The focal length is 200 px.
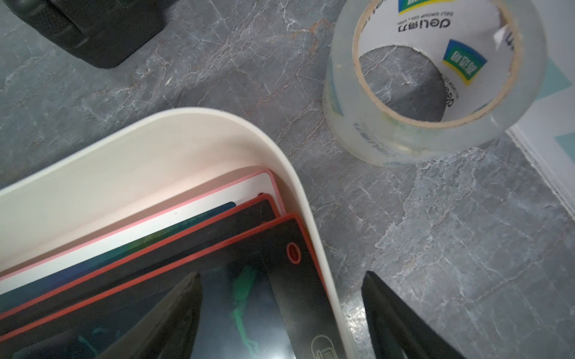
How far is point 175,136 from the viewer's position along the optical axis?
11.0cm

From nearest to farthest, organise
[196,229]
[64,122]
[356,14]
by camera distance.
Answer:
[356,14] < [196,229] < [64,122]

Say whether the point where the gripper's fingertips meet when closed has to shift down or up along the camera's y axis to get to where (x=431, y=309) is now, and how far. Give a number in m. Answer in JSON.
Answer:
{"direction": "down", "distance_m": 0.034}

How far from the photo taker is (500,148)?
145mm

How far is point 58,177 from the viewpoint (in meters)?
0.109

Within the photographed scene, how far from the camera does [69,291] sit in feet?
0.424

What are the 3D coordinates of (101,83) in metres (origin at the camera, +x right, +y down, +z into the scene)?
(-0.140, -0.065, 0.154)

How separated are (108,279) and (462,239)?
0.237 meters

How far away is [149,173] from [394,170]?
16.9 centimetres

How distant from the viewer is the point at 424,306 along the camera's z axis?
0.445 ft

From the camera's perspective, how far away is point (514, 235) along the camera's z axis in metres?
0.139

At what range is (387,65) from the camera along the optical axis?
0.496 feet

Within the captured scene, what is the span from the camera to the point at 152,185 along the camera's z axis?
5.53 inches

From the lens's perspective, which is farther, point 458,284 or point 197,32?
point 197,32

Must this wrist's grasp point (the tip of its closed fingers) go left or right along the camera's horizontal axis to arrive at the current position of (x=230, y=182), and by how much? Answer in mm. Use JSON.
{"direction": "left", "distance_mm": 38}

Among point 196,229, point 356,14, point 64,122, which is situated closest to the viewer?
point 356,14

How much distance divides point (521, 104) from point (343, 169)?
8.7 cm

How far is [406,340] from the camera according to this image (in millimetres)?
64

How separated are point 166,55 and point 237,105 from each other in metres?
0.068

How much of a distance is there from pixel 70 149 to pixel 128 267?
95 mm

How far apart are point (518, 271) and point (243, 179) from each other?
0.648 feet

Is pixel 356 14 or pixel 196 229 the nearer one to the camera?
pixel 356 14

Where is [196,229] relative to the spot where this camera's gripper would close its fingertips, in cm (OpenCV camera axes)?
(-5.6, -1.8, 3.3)

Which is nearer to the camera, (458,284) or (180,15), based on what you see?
(458,284)

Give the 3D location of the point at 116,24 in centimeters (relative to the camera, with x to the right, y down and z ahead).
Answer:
(-11.6, -9.8, 14.0)

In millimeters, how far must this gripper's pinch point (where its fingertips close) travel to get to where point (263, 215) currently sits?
43

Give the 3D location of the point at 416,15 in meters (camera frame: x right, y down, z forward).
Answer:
(0.084, -0.093, 0.126)
